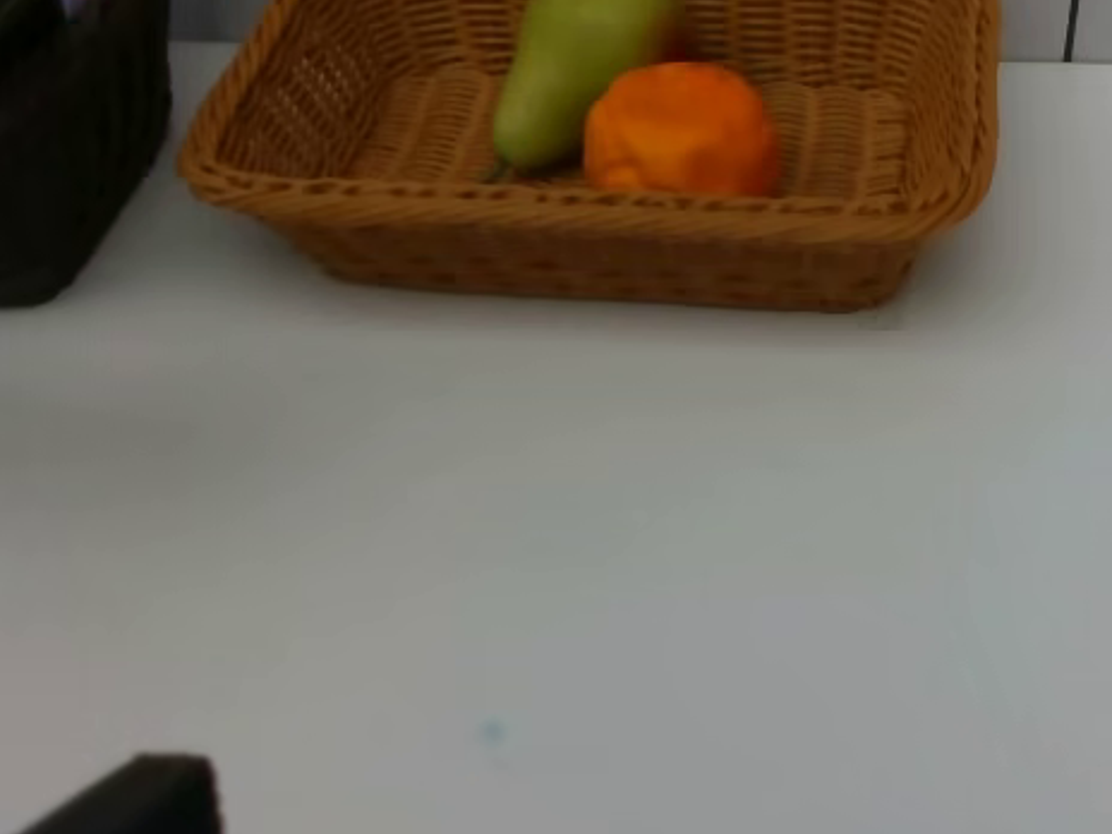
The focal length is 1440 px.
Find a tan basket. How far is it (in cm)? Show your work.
Location: (916, 231)
Endpoints: (201, 103), (994, 127)
Apparent size = sqrt((994 - 201)^2 + (127 - 103)^2) = 793 px
True size ≈ 29.5 cm
Depth = focal length * true size / apparent size = 1440 * 29.5 / 793 = 53.6 cm
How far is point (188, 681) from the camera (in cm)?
45.0
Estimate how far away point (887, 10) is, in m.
0.622
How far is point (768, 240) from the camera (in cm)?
50.0
